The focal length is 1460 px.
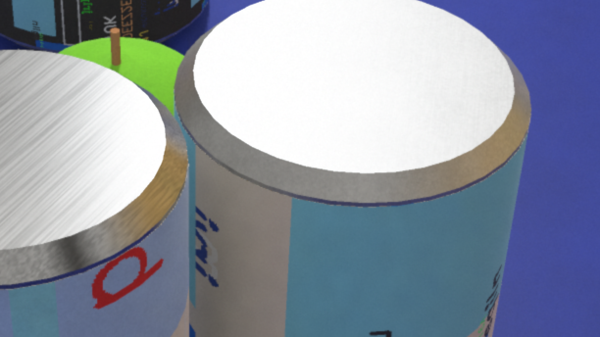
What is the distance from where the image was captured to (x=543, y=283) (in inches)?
16.37

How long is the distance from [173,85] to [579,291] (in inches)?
5.10

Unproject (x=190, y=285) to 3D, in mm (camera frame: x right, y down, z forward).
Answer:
(-23, 25, 314)

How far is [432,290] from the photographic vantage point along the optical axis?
294 mm

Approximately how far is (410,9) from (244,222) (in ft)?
0.221

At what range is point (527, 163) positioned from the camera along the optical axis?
0.460 metres

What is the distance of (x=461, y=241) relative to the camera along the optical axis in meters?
0.289

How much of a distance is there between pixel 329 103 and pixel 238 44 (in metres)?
0.027

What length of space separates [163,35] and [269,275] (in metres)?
0.220

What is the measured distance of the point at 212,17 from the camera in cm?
51.8

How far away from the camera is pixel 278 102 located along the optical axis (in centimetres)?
29.1

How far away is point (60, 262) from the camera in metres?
0.238

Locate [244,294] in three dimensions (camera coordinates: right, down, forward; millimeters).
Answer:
(-11, 26, 298)

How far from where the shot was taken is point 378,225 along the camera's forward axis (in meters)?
0.278
